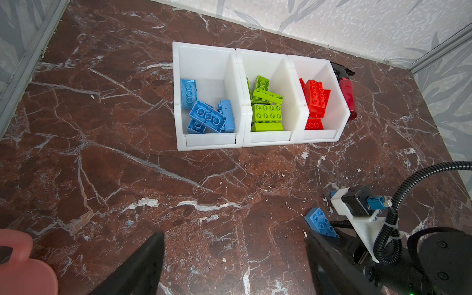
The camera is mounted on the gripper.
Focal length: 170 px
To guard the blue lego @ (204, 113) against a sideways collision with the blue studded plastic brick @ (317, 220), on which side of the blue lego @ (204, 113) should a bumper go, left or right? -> right
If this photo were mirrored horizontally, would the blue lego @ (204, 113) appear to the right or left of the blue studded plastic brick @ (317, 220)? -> right
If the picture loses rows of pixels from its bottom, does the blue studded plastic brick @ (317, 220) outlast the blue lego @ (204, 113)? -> no
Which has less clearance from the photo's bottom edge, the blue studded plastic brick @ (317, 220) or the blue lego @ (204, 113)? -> the blue studded plastic brick
